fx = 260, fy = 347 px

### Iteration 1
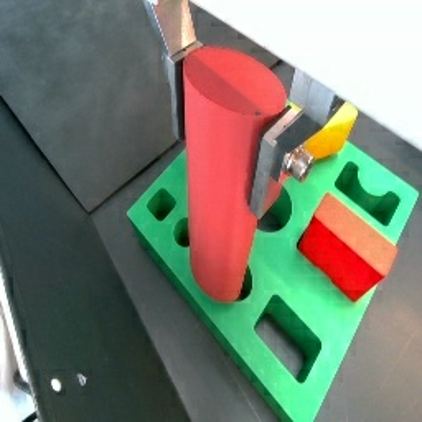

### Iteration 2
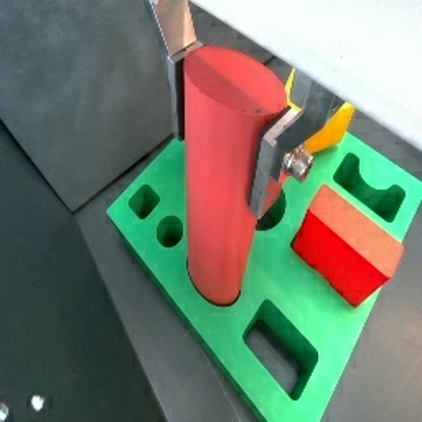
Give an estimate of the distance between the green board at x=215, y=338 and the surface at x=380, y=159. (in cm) 22.1
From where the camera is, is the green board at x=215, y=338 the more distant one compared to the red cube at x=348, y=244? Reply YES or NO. YES
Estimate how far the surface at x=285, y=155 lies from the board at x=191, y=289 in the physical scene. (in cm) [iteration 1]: 16.2
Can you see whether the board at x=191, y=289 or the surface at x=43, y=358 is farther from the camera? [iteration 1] board at x=191, y=289
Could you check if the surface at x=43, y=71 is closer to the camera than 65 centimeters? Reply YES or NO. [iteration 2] YES
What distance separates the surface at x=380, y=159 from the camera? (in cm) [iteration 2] 27.0
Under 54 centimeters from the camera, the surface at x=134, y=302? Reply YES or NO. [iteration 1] YES
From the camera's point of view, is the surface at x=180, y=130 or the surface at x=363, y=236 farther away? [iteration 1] surface at x=363, y=236
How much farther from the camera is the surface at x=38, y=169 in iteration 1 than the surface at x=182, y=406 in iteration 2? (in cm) 5.3
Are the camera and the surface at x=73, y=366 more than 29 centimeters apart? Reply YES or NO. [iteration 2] NO
